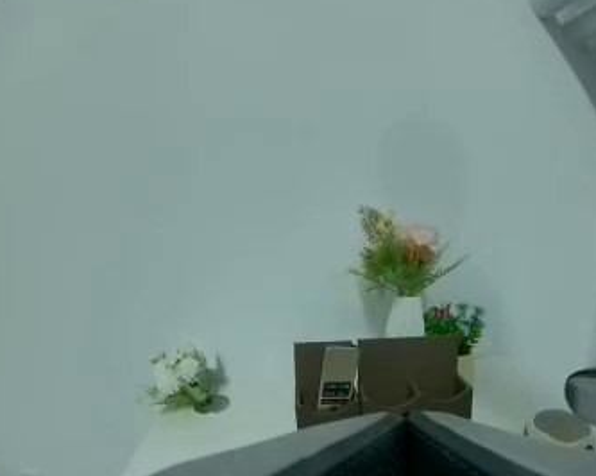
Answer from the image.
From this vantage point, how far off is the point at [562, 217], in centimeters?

57.9 cm

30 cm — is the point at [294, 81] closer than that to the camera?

no

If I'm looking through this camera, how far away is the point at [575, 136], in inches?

23.1 in

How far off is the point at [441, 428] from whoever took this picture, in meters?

0.070 m

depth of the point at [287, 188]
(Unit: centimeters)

57.6 cm

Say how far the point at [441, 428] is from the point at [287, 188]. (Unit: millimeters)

537 mm

